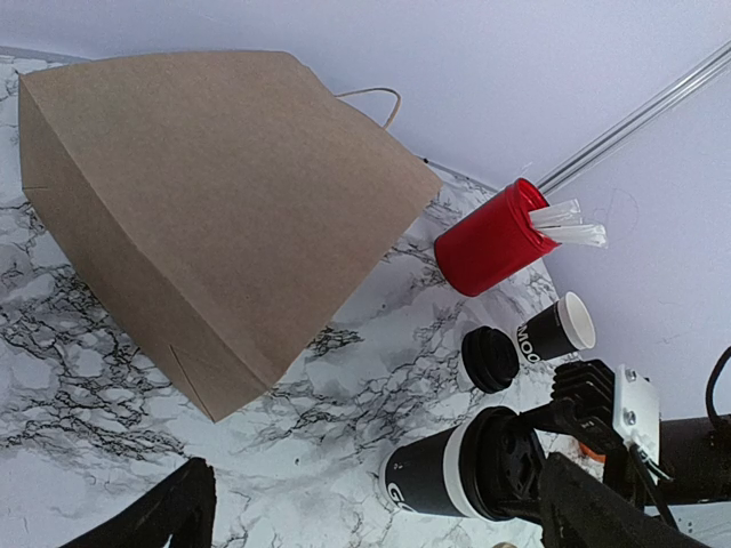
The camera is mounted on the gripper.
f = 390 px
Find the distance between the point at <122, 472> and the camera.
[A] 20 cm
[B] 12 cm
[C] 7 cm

[A]

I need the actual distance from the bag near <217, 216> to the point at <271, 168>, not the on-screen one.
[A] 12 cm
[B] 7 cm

[B]

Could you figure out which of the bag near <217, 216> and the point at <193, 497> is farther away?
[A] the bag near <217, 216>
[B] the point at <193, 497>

[A]

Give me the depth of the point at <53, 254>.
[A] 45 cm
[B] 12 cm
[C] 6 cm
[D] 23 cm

[D]

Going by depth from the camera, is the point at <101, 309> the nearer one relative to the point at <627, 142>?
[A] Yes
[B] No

[A]

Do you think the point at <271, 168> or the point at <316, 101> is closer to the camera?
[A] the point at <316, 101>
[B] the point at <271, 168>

[B]

